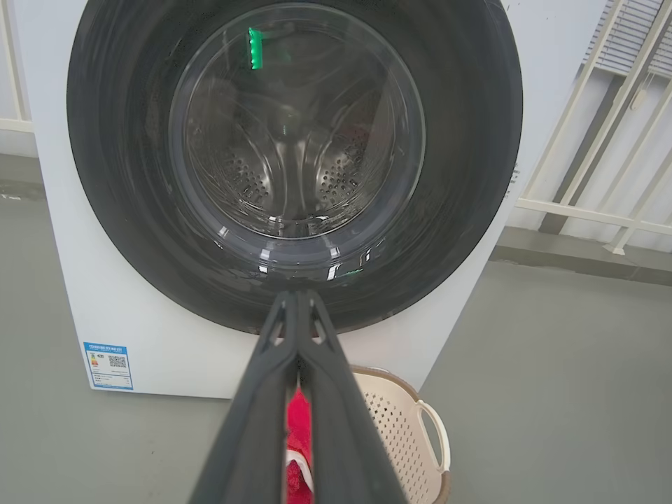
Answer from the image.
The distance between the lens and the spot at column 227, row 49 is 338 millimetres.
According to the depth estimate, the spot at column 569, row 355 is 992 millimetres from the camera.
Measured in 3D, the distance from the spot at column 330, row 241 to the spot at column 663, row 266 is 1612 millimetres.
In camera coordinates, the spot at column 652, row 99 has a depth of 1204 millimetres.
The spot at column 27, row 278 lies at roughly 697 millimetres from the camera.
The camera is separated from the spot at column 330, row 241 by 485 millimetres.
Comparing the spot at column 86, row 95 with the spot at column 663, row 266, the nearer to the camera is the spot at column 86, row 95.
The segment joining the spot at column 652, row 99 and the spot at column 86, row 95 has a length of 1630 millimetres.
